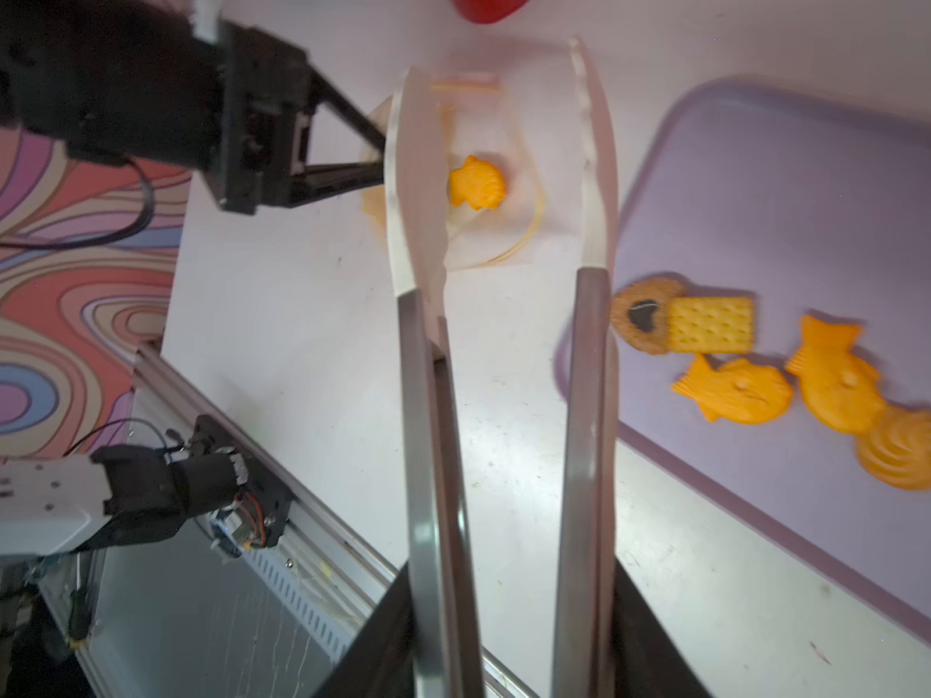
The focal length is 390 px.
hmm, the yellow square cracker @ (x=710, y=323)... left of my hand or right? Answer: right
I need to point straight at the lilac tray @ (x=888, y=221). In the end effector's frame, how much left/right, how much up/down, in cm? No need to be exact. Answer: right by 21 and up by 5
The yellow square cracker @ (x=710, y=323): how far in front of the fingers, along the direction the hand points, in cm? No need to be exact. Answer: 17
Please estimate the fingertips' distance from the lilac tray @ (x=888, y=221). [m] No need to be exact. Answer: 0.27
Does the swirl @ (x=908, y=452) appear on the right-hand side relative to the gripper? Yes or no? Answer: yes
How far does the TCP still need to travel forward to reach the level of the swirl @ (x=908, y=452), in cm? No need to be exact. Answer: 10
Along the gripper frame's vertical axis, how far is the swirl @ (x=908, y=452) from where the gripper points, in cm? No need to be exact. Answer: down by 5
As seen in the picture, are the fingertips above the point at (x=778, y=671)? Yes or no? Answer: yes
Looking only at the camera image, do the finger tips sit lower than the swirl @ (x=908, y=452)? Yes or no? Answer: yes
